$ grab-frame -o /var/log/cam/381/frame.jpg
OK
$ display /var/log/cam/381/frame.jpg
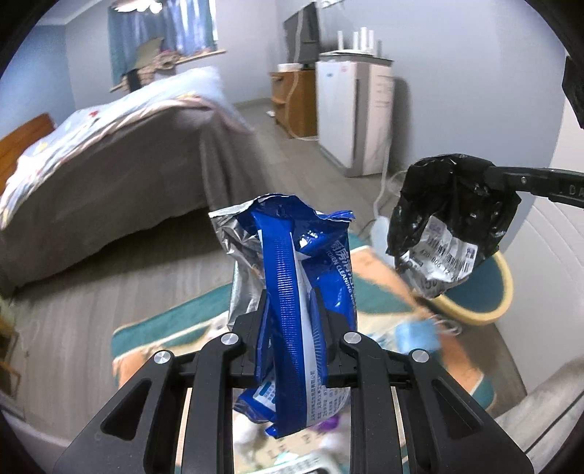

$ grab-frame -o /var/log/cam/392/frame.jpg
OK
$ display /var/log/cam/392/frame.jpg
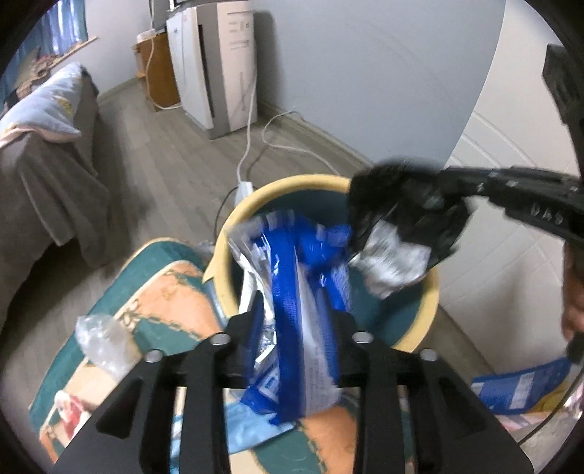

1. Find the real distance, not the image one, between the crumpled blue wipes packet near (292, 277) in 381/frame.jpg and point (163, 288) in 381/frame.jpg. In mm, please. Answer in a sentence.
They're about 688 millimetres apart.
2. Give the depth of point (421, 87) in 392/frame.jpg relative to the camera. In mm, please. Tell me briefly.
359 millimetres or so.
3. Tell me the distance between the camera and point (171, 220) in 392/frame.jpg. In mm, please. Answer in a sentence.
I'd estimate 582 millimetres.
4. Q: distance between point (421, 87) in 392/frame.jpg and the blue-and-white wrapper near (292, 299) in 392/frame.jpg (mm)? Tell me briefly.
approx 541 millimetres
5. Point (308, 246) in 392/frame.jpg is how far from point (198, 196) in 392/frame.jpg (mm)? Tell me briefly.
Around 598 millimetres, point to point.
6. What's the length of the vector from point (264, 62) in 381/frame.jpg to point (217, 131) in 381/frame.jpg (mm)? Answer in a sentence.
It comes to 2726 millimetres.
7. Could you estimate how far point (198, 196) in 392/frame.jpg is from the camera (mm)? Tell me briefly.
Roughly 632 millimetres.
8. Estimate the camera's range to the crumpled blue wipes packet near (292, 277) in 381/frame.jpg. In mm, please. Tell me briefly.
Estimated at 113 millimetres.
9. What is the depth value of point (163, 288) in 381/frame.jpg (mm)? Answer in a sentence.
The camera is 639 millimetres from point (163, 288) in 381/frame.jpg.
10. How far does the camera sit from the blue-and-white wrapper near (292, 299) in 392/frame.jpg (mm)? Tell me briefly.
Around 110 millimetres.
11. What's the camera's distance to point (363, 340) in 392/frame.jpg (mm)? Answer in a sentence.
The camera is 74 millimetres from point (363, 340) in 392/frame.jpg.
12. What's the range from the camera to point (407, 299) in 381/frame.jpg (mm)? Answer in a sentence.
I'd estimate 315 millimetres.
